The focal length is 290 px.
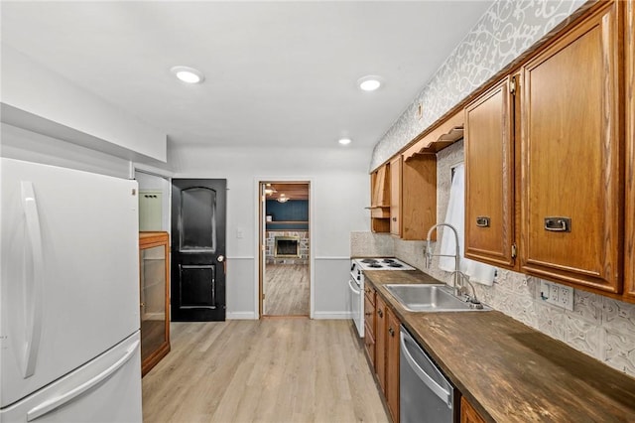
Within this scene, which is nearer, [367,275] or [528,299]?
[528,299]

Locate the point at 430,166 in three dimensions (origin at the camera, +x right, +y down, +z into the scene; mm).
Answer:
(1070, -429, 2711)

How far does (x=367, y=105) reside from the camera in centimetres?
248

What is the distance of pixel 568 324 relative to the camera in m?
1.29

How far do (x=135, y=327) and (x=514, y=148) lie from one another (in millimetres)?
2300

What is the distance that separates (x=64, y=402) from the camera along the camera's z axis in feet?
4.17

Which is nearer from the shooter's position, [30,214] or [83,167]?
[30,214]

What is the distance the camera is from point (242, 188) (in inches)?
169

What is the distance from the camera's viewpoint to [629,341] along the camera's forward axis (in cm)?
104

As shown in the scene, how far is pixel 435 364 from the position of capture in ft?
4.20

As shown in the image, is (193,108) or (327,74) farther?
(193,108)

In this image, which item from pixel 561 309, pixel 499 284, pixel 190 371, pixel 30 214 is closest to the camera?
pixel 30 214

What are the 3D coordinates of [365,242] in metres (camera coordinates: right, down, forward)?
(0.72, 0.47, 4.27)

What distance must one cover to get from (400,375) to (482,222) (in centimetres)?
108

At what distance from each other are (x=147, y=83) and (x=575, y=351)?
2.92 m

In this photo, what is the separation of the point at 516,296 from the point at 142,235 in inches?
120

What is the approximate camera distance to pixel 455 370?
3.64 ft

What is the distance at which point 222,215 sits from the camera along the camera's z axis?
164 inches

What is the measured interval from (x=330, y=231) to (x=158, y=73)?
2968 millimetres

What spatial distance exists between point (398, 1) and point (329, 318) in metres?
3.91

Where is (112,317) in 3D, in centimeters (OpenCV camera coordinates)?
(-114, 59, 158)

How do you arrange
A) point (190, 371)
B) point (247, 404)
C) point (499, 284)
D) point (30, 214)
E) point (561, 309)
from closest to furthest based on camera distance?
point (30, 214), point (561, 309), point (499, 284), point (247, 404), point (190, 371)

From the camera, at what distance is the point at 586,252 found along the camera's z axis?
0.87 m
